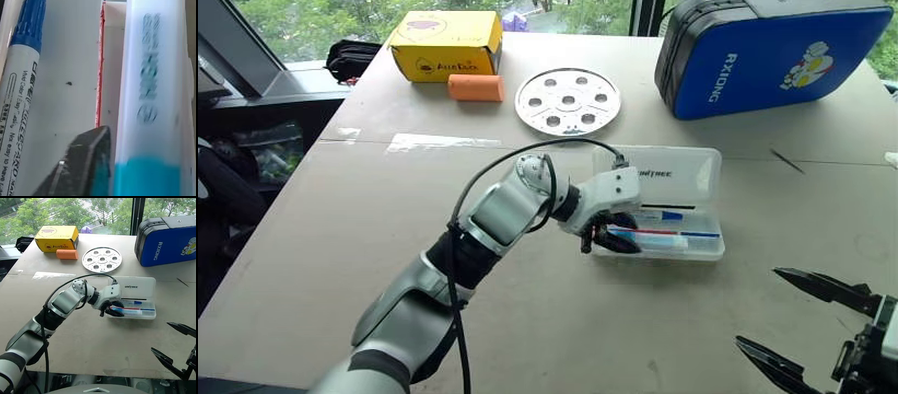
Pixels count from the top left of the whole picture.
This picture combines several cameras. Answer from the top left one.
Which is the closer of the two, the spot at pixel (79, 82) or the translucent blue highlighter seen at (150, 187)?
translucent blue highlighter seen at (150, 187)
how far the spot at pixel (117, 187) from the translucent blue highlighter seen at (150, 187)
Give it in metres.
0.011
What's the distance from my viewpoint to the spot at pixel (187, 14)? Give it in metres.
0.149
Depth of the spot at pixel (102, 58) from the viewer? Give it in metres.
0.141
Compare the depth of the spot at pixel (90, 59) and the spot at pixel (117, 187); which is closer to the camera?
spot at pixel (117, 187)
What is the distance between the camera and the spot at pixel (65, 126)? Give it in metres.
0.132
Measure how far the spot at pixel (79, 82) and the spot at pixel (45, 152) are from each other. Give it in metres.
0.034
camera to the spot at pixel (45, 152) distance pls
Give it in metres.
0.127
